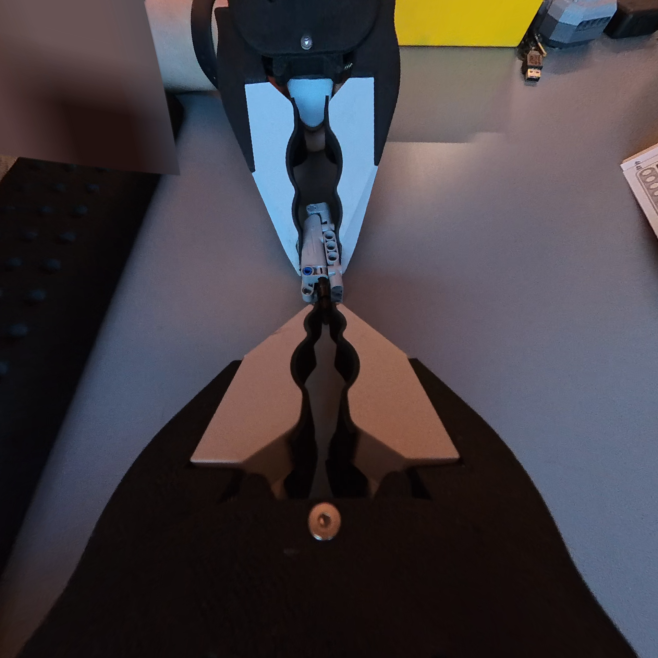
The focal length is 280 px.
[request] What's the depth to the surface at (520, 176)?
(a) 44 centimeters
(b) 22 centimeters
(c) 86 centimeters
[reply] (b)
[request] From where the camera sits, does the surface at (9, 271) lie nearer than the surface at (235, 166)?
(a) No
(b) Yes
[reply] (b)
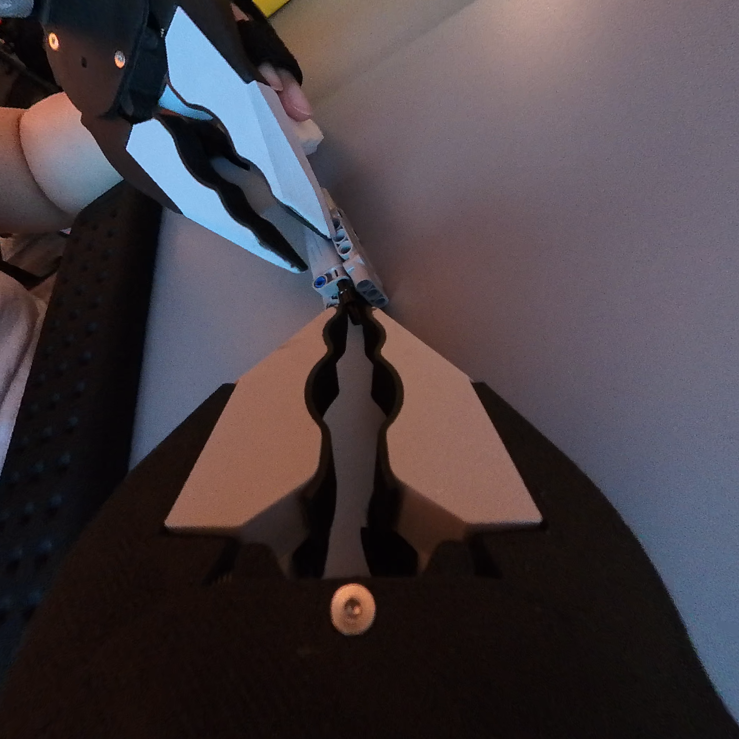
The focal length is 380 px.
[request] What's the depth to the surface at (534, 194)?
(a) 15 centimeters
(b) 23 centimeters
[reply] (a)
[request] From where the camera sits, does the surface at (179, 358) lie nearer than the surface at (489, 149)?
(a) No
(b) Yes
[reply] (a)
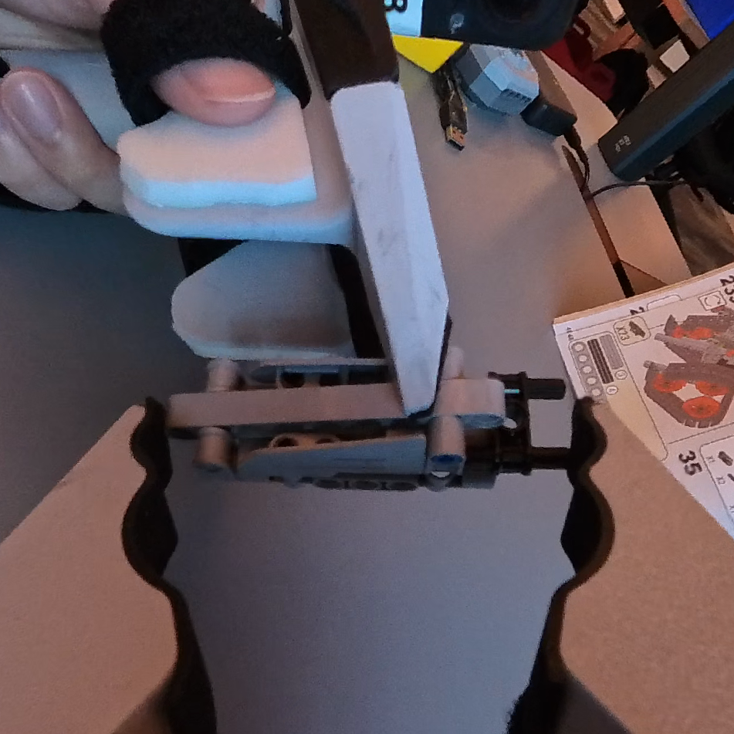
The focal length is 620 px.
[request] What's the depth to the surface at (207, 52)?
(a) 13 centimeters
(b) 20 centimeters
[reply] (a)
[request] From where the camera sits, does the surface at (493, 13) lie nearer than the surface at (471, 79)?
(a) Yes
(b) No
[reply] (a)
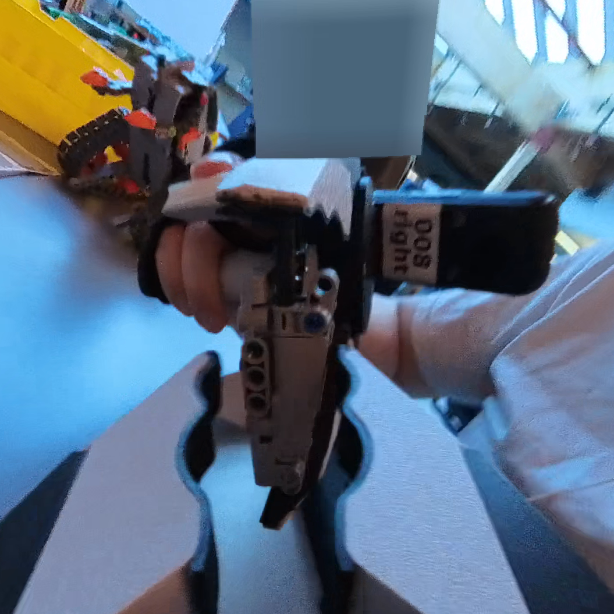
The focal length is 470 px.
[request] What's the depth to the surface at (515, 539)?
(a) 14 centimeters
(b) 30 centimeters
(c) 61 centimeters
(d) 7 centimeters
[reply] (d)
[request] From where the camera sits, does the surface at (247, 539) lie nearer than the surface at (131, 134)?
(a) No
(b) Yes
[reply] (b)
